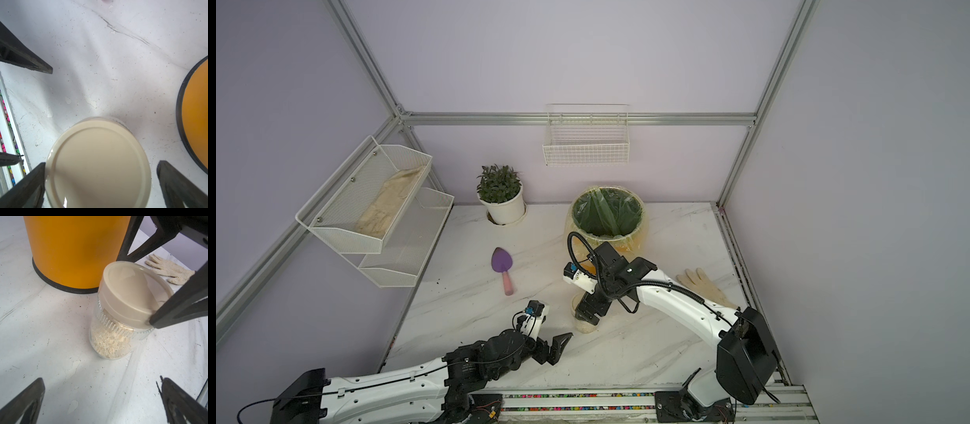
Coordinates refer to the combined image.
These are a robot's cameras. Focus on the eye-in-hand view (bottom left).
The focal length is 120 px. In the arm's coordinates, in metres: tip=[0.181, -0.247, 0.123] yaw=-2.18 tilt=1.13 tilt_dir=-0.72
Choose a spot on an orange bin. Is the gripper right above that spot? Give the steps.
Orange bin: at (74, 252)
Where the gripper would land: (88, 397)
Offset right in the picture ~ -0.057 m
Offset up in the picture ~ 0.207 m
Picture right, in the arm's axes = (cos(yaw), sin(yaw)) = (cos(-2.18), sin(-2.18)) = (-0.572, -0.820)
Picture up, in the arm's axes = (-sin(yaw), cos(yaw)) = (0.820, -0.572)
Move = offset right * picture right + offset up * picture up = -0.057 * (-0.572, -0.820) + 0.207 * (0.820, -0.572) = (0.202, -0.072) m
Goal = tip + move = (0.181, -0.247) + (0.202, -0.072) = (0.383, -0.319) m
Length of the move = sqrt(0.202**2 + (-0.072)**2) = 0.214 m
Lined up (within 0.02 m)? 0.214 >= 0.02, so no
